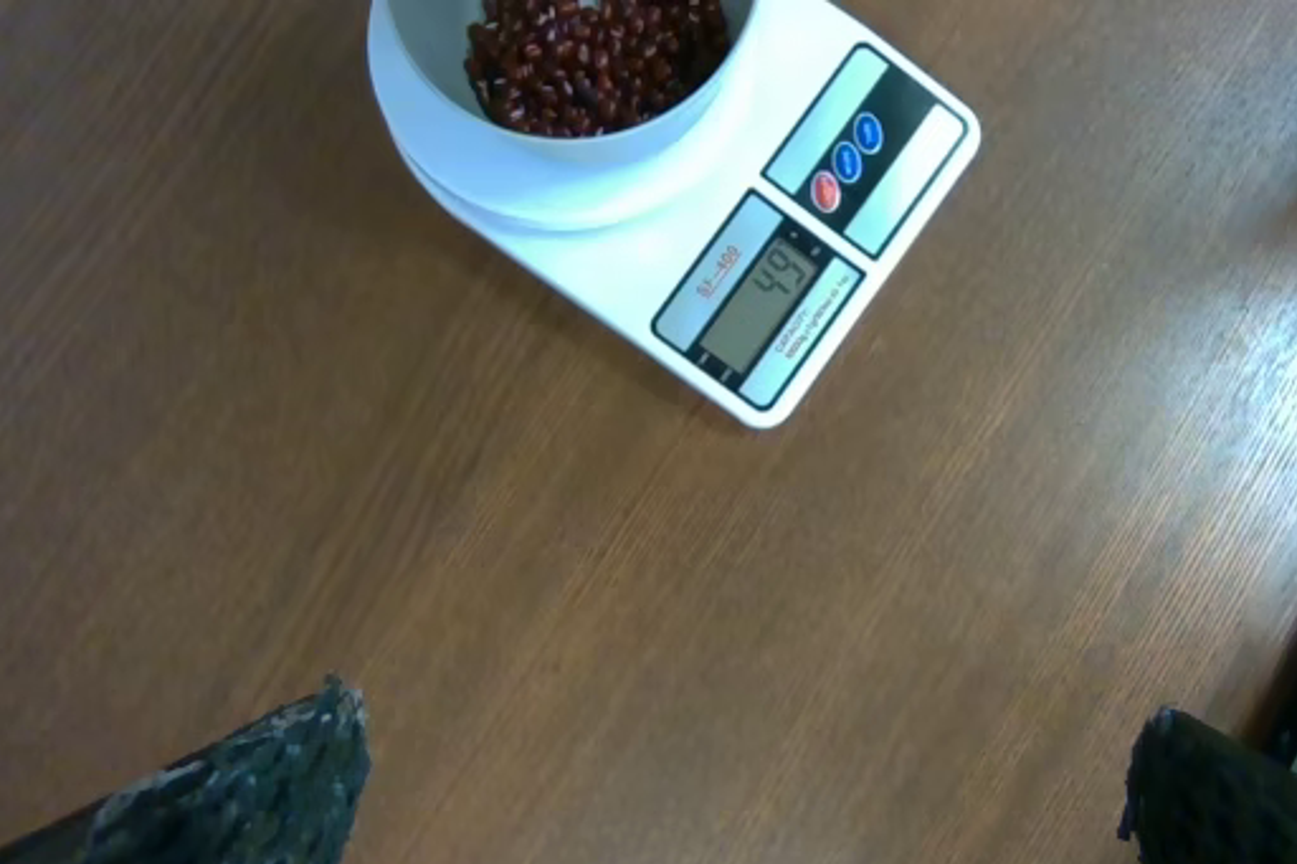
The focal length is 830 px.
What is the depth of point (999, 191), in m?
0.338
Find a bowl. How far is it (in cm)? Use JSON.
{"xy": [436, 46], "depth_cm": 27.7}
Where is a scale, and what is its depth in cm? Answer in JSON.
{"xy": [723, 244], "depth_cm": 31.3}
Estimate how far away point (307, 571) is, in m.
0.324
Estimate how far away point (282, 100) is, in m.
0.340
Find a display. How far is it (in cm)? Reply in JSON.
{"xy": [773, 287], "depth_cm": 31.6}
